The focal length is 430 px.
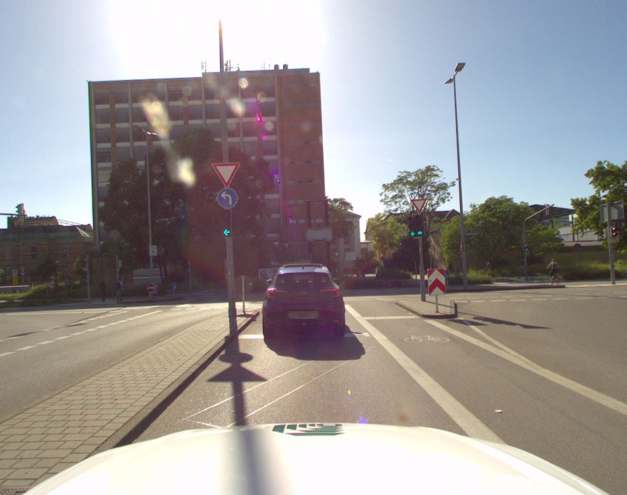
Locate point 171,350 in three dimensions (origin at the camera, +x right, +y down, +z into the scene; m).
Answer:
(-2.42, 1.72, 7.06)

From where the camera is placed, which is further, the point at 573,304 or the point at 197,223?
the point at 197,223

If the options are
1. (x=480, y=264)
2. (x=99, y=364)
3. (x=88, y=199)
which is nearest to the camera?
(x=99, y=364)

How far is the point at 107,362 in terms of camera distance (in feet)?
22.8

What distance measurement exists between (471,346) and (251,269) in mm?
51274

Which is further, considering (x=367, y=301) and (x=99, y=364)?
(x=367, y=301)

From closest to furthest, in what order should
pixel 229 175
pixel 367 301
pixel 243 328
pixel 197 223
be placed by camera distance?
pixel 243 328 < pixel 229 175 < pixel 367 301 < pixel 197 223

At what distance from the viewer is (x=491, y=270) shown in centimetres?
4600

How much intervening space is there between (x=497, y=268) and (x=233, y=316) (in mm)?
40072

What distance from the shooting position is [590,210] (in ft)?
155

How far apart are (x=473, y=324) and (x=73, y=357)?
28.6 feet

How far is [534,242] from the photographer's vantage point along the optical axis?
1597 inches

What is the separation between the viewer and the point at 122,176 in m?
49.2

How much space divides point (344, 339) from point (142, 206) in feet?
148

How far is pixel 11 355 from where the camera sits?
8381mm

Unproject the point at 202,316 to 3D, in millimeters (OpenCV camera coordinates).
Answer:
(-3687, 2261, 13830)

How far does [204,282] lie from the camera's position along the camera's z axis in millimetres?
55919

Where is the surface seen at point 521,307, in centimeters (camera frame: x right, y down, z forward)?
(656, 190, 1371)

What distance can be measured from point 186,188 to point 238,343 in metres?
43.2

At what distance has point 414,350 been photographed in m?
7.55

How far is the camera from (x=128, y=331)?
10.9 meters

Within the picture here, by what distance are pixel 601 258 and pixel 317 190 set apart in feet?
147

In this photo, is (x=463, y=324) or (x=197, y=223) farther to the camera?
(x=197, y=223)
